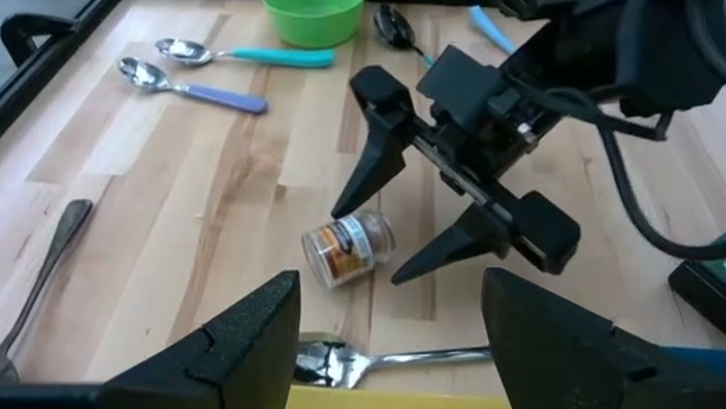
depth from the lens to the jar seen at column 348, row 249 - 29cm
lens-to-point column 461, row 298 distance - 31cm
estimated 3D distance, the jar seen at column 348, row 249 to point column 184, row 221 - 14cm
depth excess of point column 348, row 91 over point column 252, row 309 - 38cm
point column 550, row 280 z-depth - 32cm
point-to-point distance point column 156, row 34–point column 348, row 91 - 25cm
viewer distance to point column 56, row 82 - 47cm
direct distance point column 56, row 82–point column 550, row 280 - 51cm
